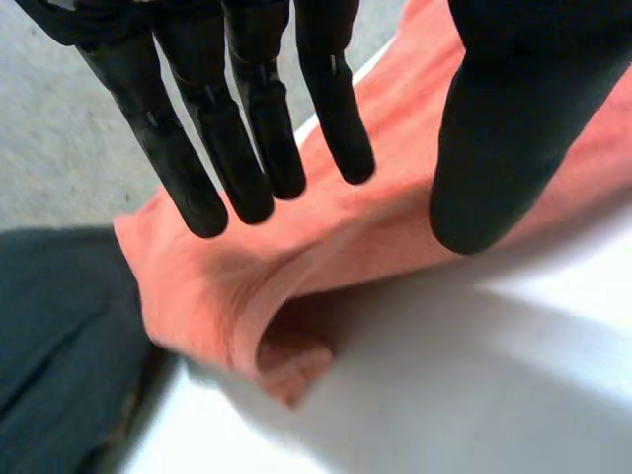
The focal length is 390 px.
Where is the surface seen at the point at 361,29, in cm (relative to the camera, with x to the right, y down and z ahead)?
(8.1, -37.9, 69.1)

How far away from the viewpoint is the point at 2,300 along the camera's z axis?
0.218 metres

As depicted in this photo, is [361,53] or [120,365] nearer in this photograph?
[120,365]

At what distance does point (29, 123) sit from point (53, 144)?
3.4 centimetres

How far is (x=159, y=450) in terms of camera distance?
21.5 cm

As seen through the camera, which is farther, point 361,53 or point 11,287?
point 361,53

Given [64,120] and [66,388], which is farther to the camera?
[64,120]

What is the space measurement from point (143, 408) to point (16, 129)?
17.06 inches

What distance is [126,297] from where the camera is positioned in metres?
0.255

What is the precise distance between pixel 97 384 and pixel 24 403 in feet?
0.108

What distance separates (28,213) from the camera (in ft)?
1.653

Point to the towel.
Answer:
[227, 285]

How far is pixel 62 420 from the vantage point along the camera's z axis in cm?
20.1

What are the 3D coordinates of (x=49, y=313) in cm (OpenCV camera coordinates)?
(-15.5, 4.2, 22.3)

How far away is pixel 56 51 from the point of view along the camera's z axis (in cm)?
49.0

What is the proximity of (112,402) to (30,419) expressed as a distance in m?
0.039

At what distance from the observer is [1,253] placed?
24.0 cm

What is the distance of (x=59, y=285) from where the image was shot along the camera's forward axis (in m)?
0.237
